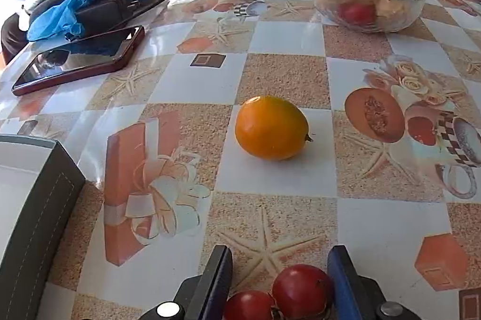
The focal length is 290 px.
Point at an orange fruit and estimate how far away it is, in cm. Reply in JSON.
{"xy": [272, 127], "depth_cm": 13.7}
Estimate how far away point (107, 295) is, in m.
0.114
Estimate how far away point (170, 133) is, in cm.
16.9
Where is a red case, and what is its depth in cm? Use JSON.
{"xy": [80, 60], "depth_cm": 22.0}
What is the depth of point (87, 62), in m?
0.217
